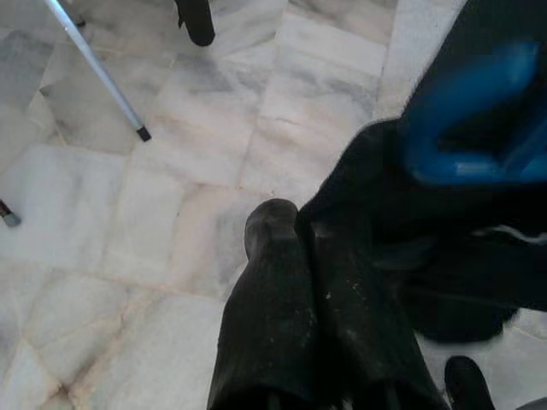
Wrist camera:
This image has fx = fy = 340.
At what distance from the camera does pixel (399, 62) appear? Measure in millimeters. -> 851 mm.
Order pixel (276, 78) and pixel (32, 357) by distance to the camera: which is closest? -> Pixel (32, 357).
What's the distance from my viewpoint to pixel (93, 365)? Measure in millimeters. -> 651 mm.
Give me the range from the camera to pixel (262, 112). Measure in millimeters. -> 823 mm.
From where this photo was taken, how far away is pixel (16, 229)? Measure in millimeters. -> 742 mm.
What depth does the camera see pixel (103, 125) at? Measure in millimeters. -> 815 mm.
